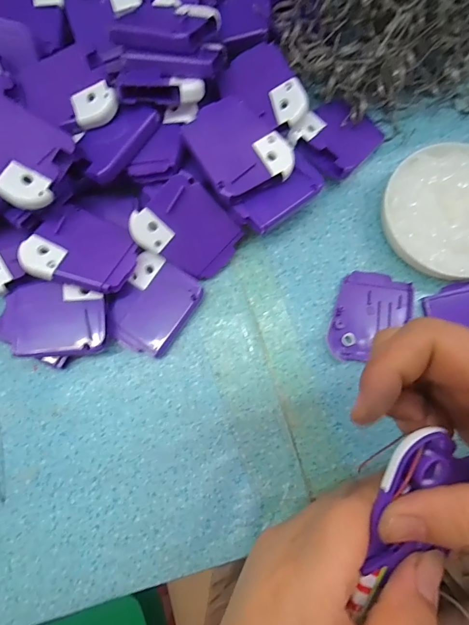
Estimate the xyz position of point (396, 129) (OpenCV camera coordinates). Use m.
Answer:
(0.120, -0.135, 0.271)

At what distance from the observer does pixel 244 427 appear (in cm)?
23.6

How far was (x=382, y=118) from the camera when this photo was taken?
0.897ft

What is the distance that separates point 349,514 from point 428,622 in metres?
0.043

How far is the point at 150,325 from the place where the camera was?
0.780 ft

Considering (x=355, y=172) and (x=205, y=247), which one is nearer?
(x=205, y=247)

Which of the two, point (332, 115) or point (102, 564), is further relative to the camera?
point (332, 115)

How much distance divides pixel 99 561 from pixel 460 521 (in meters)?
0.206

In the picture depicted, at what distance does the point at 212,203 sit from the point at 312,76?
0.112 meters

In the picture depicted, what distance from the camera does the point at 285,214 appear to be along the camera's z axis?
0.764 feet

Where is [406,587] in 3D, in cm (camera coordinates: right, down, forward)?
(6.3, 10.0, 13.4)

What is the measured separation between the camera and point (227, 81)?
25.3 cm

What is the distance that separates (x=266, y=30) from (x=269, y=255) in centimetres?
15.7

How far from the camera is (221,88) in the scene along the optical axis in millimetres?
254

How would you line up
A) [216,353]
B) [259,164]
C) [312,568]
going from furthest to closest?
1. [216,353]
2. [259,164]
3. [312,568]

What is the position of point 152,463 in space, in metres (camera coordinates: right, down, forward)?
(-0.052, 0.096, 0.234)

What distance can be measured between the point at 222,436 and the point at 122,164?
0.603 feet

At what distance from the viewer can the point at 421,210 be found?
0.237 meters

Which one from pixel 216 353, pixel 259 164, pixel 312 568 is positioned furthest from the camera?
pixel 216 353

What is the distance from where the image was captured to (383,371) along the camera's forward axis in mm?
128

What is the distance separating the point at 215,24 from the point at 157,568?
34.7 centimetres

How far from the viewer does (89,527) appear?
0.227m
